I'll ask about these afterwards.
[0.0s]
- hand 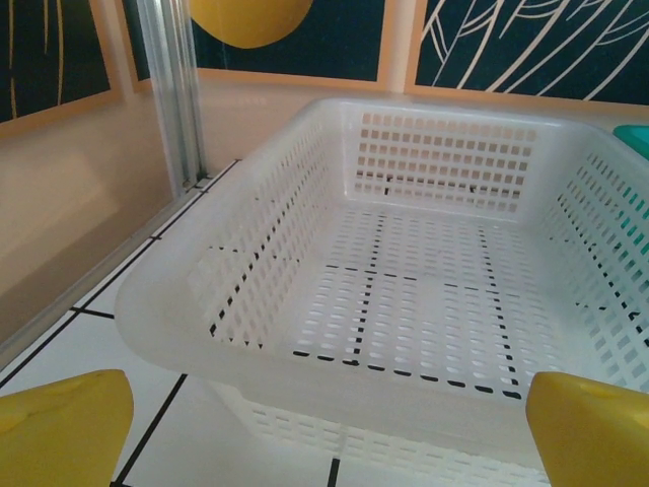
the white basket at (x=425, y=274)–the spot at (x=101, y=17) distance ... 37.9 centimeters
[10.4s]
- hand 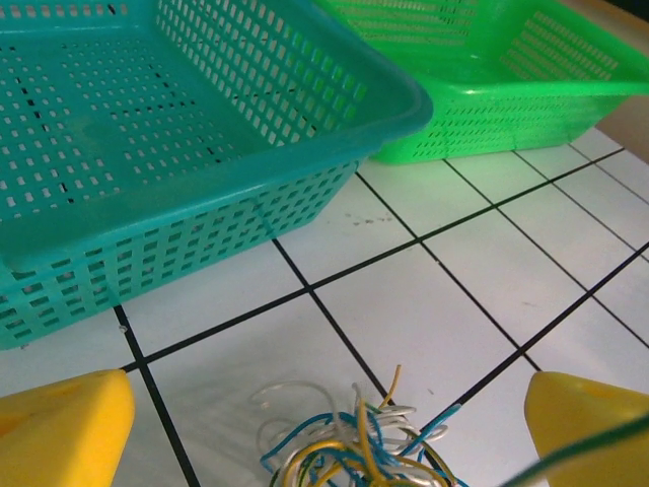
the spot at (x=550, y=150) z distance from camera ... 44.7 centimeters
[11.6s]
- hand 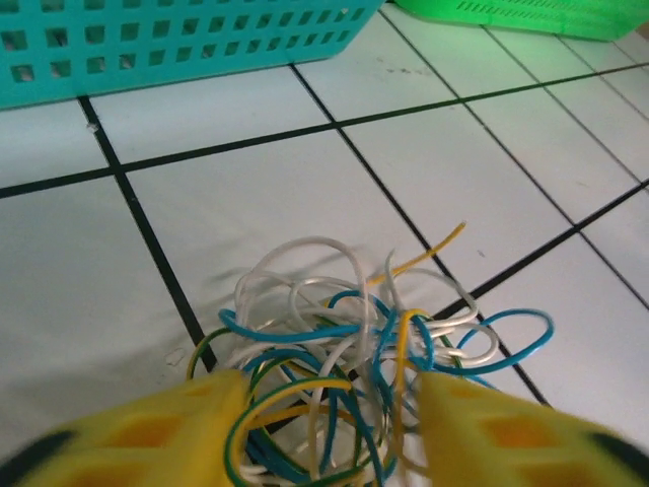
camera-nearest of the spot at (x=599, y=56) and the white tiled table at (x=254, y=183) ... the white tiled table at (x=254, y=183)
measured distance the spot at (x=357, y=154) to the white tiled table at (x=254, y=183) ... 5.5 centimeters
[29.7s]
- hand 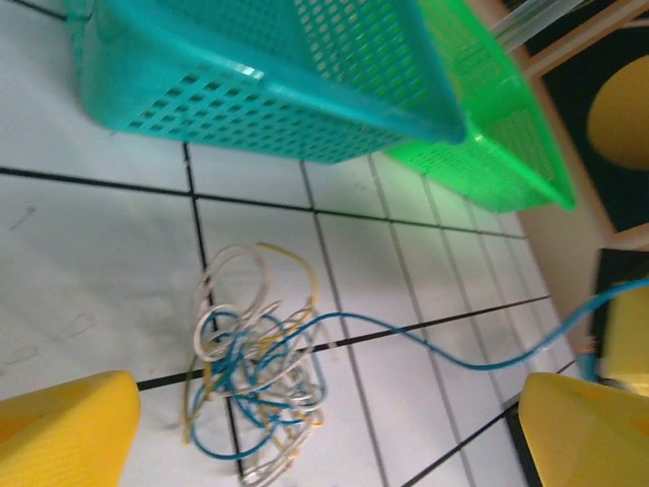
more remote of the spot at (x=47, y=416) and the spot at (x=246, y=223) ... the spot at (x=246, y=223)
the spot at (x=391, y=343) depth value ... 31.2 centimeters
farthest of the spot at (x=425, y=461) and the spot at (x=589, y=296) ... the spot at (x=589, y=296)
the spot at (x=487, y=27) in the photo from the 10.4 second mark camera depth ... 53.3 centimeters
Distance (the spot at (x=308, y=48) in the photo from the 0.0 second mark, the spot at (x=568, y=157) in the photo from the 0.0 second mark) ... 28.8 centimeters
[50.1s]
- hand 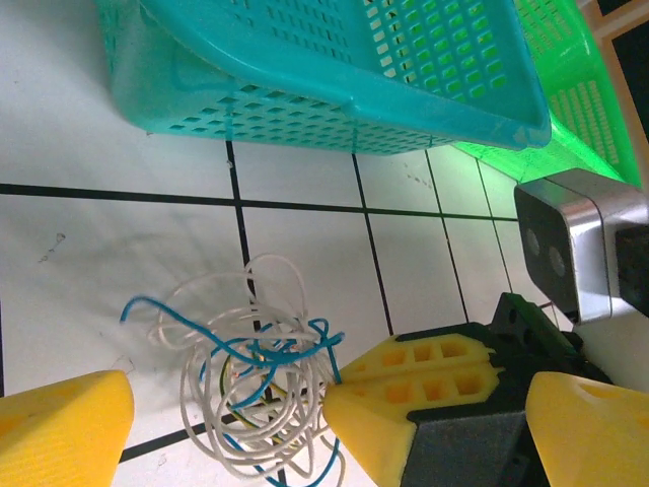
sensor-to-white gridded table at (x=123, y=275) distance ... 16.0 centimeters
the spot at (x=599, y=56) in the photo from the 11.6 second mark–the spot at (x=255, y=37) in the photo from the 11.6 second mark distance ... 37.4 centimeters
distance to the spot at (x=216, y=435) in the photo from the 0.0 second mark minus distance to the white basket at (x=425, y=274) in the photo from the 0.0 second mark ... -11.4 centimeters
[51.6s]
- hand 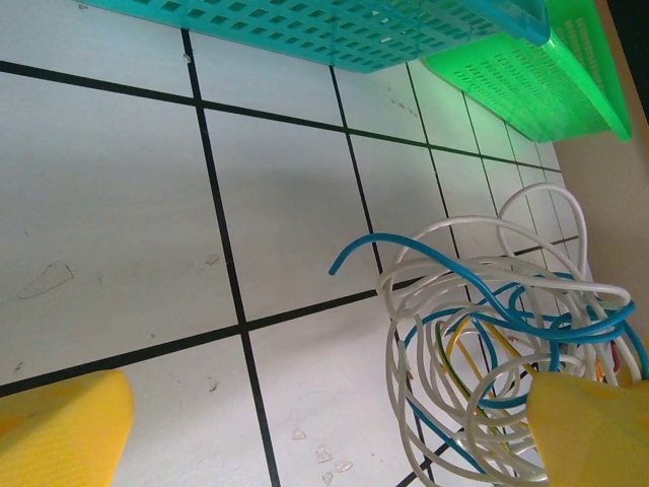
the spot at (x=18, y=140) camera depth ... 12.6 centimeters
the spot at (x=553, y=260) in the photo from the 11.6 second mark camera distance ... 19.5 centimeters
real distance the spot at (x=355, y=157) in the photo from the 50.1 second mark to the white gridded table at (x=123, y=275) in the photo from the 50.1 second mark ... 17.5 centimeters
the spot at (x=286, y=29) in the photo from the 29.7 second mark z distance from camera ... 36.5 centimeters
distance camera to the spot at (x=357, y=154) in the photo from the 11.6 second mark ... 18.6 centimeters
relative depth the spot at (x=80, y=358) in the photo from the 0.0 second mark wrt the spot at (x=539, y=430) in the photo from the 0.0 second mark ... 16.0 centimeters
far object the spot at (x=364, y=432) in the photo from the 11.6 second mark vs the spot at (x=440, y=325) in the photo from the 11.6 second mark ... the spot at (x=440, y=325) in the photo from the 11.6 second mark
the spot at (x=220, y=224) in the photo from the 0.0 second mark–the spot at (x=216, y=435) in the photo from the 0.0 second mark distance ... 11.2 centimeters
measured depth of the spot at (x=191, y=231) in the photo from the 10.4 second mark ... 17.6 centimeters
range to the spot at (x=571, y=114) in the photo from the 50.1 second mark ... 56.9 centimeters
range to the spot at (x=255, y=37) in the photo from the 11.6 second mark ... 16.4 centimeters
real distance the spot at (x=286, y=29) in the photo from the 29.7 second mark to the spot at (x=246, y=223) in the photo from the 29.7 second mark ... 21.5 centimeters
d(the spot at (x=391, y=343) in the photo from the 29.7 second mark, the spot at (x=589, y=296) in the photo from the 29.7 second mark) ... 51.7 centimeters
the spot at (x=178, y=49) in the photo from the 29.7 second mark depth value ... 12.4 centimeters
